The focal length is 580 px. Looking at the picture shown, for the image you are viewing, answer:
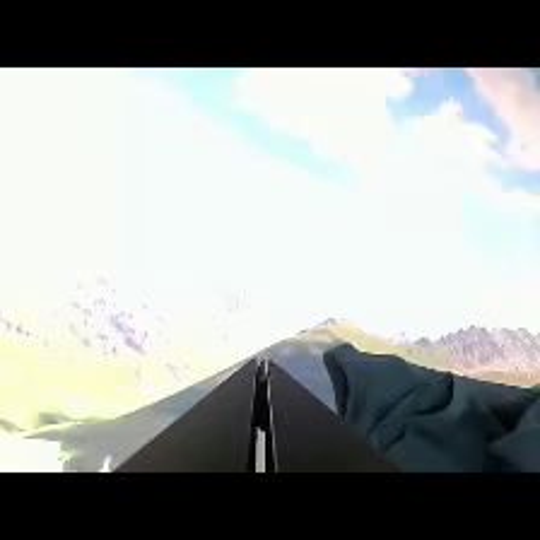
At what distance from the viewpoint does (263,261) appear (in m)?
0.527

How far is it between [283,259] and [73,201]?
0.191 meters

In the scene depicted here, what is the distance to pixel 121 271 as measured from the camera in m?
0.494

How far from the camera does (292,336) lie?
528 mm

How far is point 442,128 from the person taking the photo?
0.580 metres

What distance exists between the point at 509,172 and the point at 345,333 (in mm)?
246

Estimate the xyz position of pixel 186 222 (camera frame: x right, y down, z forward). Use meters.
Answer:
(-0.058, -0.050, 0.513)

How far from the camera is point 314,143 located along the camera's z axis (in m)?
0.547

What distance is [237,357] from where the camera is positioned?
0.513 meters

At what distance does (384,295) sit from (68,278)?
288 millimetres

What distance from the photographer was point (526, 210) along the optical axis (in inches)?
23.54

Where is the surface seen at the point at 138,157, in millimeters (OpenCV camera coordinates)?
(-99, -107, 506)

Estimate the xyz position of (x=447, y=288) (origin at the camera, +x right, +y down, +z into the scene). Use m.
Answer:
(0.192, 0.008, 0.569)

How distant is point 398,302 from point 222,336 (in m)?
0.175

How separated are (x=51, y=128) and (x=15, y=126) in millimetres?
29

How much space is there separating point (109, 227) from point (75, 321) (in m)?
0.085

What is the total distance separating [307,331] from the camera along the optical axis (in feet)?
1.743

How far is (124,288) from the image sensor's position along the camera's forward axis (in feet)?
1.619
